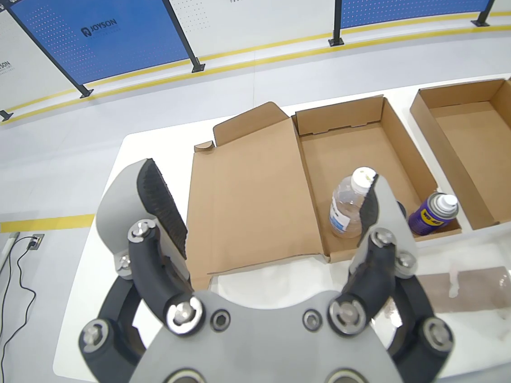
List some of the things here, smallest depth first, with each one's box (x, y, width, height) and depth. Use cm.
clear plastic bottle: [329, 167, 47, 71], 29.7 cm
purple spray can: [408, 192, 51, 44], 30.6 cm
open cardboard box: [186, 97, 251, 192], 43.2 cm

